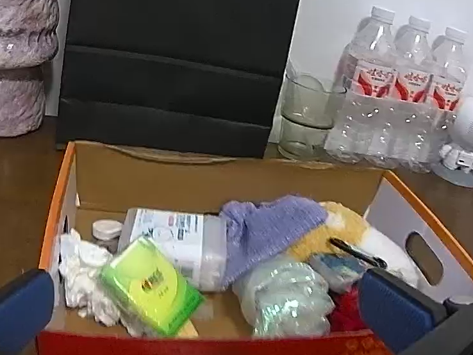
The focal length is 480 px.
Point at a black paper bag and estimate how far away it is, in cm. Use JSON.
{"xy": [183, 21], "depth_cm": 52.5}
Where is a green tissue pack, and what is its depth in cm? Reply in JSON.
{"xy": [150, 288], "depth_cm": 31.3}
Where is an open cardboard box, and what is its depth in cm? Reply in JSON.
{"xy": [433, 219], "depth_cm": 41.2}
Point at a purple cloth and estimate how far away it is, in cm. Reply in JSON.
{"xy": [270, 229], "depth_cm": 38.5}
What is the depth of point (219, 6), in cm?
51.9
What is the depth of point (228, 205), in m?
0.472
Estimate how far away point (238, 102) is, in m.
0.565
